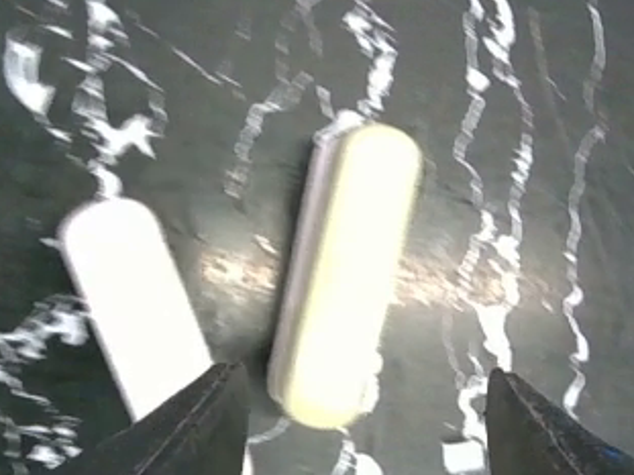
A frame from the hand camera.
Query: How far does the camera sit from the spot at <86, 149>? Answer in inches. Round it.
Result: 12 in
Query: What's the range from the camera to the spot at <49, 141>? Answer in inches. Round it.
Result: 12 in
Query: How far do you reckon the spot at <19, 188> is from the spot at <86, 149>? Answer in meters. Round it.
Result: 0.03 m
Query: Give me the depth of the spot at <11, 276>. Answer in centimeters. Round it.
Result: 29 cm
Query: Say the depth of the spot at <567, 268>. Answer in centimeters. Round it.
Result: 33 cm
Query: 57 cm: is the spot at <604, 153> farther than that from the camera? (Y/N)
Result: N
